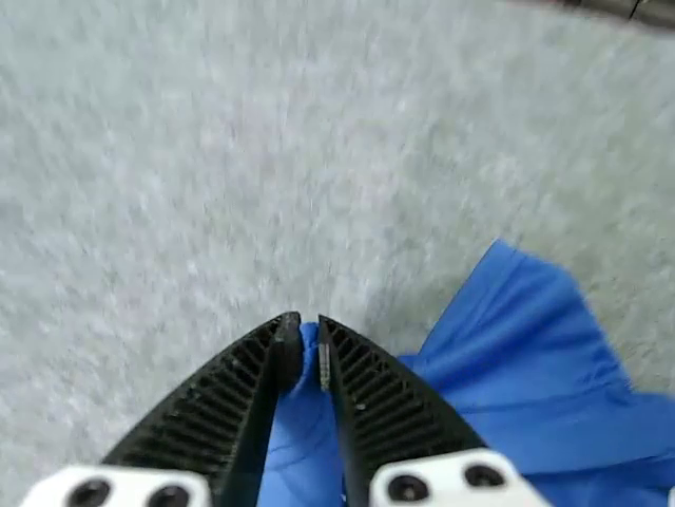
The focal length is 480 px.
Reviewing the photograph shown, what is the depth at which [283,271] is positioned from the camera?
0.859ft

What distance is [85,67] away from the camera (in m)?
0.295

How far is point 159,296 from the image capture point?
0.266m

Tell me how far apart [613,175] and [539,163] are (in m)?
0.038

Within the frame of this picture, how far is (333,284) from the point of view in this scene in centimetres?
25.7

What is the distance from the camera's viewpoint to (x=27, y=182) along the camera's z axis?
0.287 m

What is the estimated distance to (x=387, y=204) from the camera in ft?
0.856

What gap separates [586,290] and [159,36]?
0.926 ft

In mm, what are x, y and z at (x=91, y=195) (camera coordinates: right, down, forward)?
(-136, -31, 281)

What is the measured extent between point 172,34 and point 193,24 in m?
0.014

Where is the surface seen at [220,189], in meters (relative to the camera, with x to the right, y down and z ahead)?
(-0.059, -0.034, 0.273)

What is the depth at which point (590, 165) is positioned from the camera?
25.4 centimetres

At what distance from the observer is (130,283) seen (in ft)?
0.882

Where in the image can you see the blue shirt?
(507, 349)

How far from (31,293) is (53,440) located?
0.270 ft
